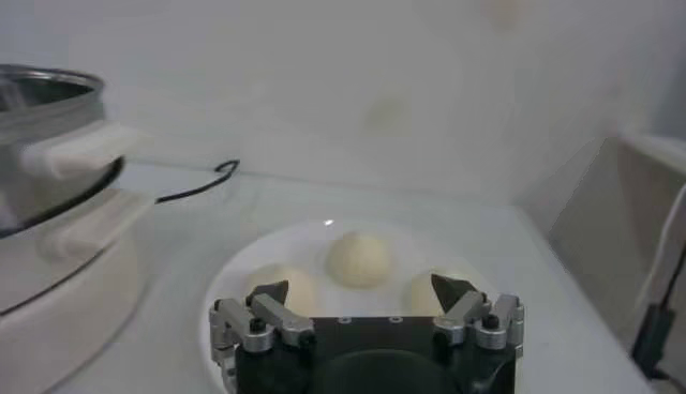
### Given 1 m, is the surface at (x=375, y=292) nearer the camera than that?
Yes.

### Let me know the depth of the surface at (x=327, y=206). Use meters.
0.667

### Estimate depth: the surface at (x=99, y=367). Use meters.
0.334

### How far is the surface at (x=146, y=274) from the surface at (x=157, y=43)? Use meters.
0.381

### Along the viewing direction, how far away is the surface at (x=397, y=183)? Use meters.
0.651

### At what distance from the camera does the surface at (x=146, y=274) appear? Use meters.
0.459

